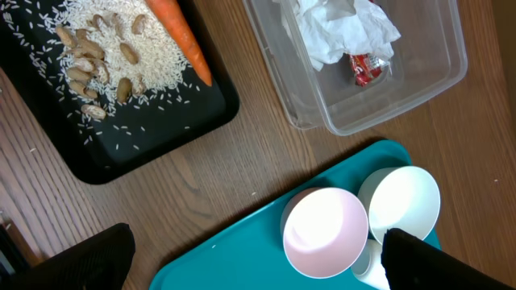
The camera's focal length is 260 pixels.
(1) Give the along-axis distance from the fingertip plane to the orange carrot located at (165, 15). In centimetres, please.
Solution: 23.7
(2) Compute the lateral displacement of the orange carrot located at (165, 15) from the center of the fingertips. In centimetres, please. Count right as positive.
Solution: -9.8
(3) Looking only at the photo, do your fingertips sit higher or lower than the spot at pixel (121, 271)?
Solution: higher
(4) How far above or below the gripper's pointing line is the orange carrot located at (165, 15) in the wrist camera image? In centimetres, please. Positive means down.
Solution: -7.5
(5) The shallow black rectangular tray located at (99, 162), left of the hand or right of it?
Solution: left
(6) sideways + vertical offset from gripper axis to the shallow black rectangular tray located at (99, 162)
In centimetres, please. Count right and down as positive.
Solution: [-18.2, 7.6]
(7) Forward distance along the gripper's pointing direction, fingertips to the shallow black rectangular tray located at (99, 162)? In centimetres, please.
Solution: 18.8
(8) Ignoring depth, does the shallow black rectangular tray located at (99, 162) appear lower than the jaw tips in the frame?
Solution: no
